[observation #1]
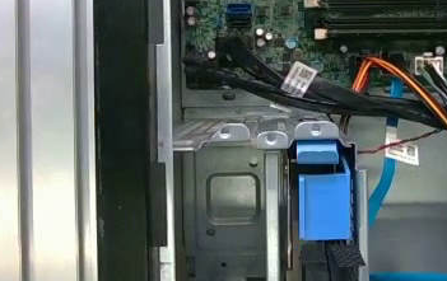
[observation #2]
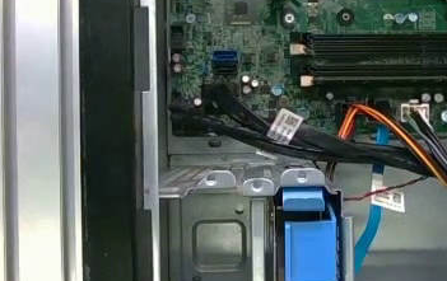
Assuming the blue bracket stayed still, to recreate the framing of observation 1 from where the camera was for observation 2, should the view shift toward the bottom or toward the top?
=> toward the bottom
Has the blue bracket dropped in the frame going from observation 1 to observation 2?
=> yes
